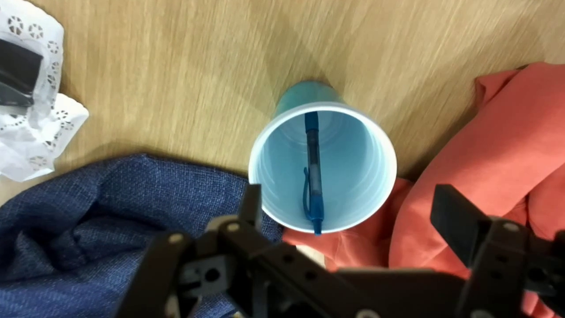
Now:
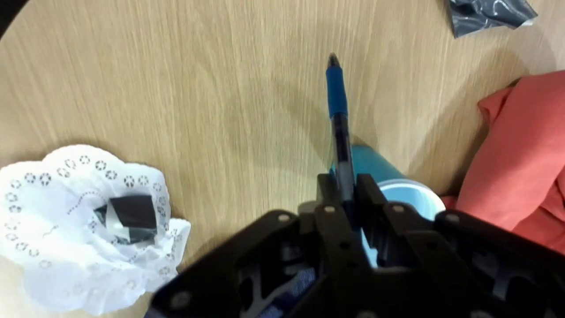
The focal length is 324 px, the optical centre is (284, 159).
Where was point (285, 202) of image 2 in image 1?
[215, 124]
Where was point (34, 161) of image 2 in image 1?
out of view
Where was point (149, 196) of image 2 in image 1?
[39, 56]
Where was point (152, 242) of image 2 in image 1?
[27, 114]
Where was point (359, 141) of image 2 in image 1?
[324, 78]
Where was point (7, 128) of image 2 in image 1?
out of view
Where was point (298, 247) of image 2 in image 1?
on the gripper
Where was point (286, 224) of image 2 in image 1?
on the gripper
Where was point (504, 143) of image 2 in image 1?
[490, 130]
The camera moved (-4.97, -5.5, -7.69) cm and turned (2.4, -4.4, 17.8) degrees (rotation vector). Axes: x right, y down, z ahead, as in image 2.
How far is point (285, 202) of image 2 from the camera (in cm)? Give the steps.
Match in image 1: (215, 124)
Lens distortion: small
With the camera's turn undone = (215, 124) rotated by (-2.4, 4.4, -17.8) degrees = (235, 156)
Parallax in x = 235 - 285 = -50 px
Pixels from centre = 235 - 284 = -49 px
Depth = (focal length * move right - pixels from centre * move ahead) / parallax = (324 * (-4.97) - (-49) * (-7.69)) / (-50) = (-1610.28 - 376.81) / (-50) = -1987.09 / (-50) = 39.7 cm
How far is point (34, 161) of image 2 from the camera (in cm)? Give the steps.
Match in image 1: out of view, so can't triangulate
Depth ≈ 35.4 cm
